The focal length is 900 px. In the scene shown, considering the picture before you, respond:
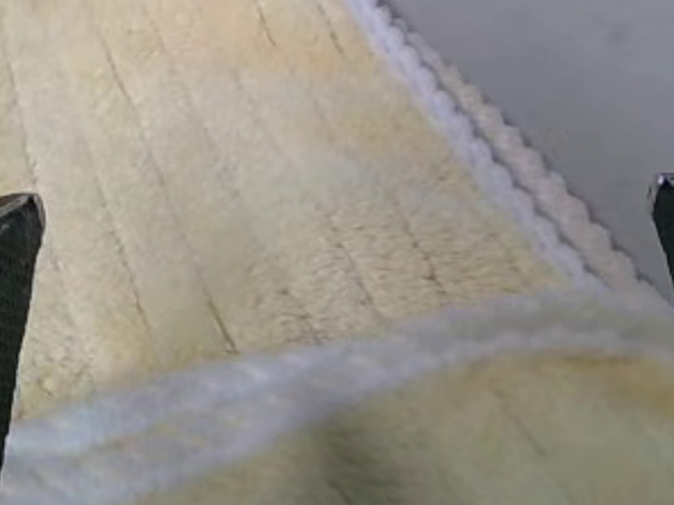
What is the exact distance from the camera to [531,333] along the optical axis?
0.151m

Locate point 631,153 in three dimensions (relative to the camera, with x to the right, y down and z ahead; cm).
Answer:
(5.9, -2.0, 18.4)

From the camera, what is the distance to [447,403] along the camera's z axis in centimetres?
14.2

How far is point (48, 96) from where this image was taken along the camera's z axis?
7.92 inches

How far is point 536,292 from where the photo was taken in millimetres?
158

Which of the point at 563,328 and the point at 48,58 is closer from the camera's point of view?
the point at 563,328

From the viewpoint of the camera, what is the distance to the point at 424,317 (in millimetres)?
154

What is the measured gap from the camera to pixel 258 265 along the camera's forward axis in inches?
6.46

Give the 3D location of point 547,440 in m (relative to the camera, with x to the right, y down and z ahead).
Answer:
(0.031, 0.027, 0.138)

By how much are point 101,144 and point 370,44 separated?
6.8 centimetres

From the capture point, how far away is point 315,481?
0.442ft

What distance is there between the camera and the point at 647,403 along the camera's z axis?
0.140 metres

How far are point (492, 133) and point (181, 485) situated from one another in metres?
0.099

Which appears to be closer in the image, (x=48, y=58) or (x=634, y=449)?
(x=634, y=449)

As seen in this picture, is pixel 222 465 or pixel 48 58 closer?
pixel 222 465

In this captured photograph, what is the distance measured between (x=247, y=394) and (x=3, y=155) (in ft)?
0.283

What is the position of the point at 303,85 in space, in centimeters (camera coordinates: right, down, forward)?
(-0.8, -3.8, 19.8)

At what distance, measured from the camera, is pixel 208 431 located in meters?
0.140

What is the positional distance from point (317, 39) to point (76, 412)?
0.350 ft

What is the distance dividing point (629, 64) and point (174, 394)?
4.99 inches

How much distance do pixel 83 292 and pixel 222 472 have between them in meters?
0.045
